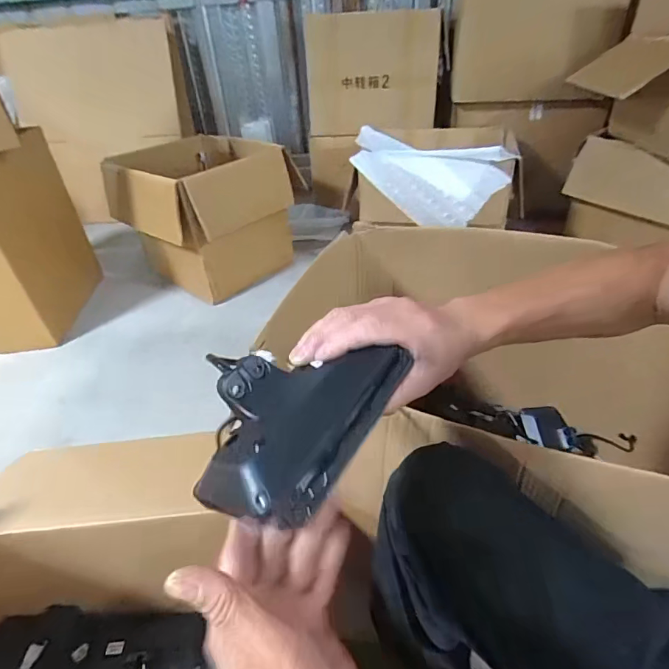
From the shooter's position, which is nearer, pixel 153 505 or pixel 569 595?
pixel 569 595

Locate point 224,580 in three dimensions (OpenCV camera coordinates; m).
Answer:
(-0.059, 0.132, 0.238)

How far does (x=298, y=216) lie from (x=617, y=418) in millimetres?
1692

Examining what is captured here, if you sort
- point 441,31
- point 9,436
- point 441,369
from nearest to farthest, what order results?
point 441,369, point 9,436, point 441,31

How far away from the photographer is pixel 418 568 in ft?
1.374

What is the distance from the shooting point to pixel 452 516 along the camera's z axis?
1.446 feet

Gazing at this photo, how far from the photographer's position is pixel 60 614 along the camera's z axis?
0.658m

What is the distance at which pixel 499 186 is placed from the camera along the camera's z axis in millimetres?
1439

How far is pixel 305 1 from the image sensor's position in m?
2.242

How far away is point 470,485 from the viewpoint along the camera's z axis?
0.452 metres

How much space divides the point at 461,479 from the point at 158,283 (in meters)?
1.841

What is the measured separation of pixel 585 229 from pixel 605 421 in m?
1.269

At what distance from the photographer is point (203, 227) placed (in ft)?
5.129

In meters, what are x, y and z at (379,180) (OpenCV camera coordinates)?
(0.159, -0.539, 1.566)

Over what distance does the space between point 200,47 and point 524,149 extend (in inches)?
70.33

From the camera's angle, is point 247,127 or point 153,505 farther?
point 247,127

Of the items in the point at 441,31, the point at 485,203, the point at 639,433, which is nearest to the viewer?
the point at 639,433

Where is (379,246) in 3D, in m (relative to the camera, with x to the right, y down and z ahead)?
(0.093, -0.181, 0.919)

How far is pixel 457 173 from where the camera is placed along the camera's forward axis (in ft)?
4.863

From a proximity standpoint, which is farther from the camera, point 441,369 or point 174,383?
point 174,383

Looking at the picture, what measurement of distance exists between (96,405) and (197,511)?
970 mm

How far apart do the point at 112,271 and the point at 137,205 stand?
702 mm

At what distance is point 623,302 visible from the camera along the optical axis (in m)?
0.434
